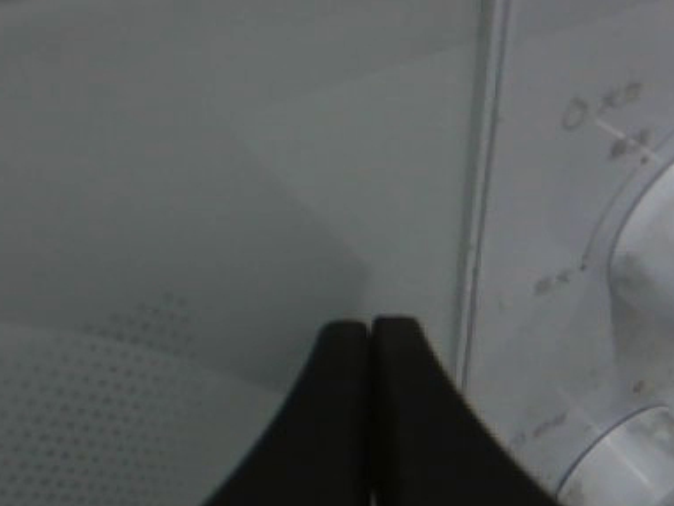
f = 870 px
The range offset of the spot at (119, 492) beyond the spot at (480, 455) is 3.3 cm.
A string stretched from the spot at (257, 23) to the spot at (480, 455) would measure 4.8 cm.
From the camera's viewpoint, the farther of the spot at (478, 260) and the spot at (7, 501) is the spot at (478, 260).
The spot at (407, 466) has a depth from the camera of 8.3 cm.
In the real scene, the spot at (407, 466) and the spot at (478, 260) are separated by 5.1 cm, point to point.
